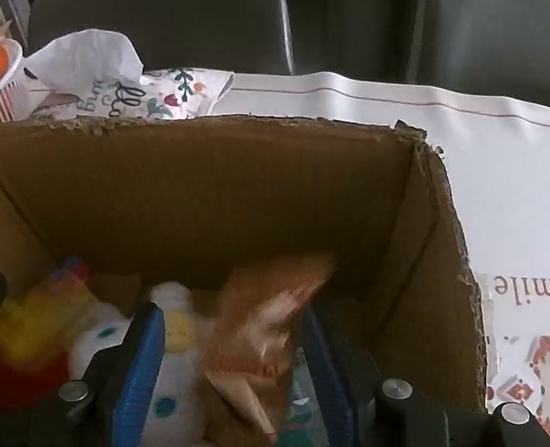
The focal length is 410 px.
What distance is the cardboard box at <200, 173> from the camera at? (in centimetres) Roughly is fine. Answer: 18 cm.
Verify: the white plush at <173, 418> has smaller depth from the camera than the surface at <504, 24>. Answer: Yes.
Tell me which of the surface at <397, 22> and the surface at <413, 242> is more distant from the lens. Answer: The surface at <397, 22>.
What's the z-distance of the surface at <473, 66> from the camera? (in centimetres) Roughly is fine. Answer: 45 cm.
